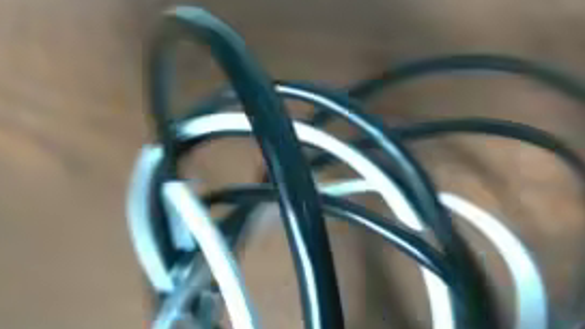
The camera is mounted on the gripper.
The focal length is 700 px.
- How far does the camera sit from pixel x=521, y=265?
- 21.4 centimeters
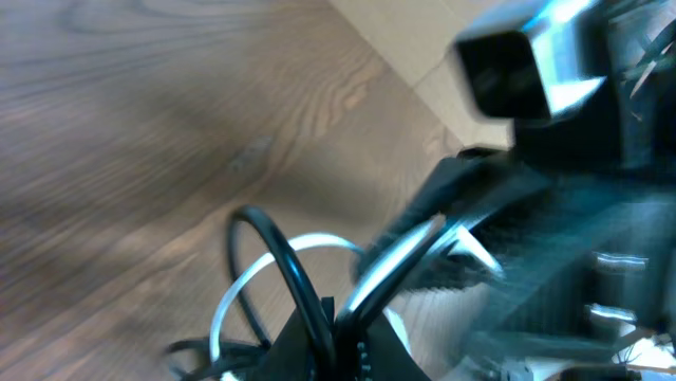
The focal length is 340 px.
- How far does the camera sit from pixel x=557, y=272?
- 10.7 centimeters
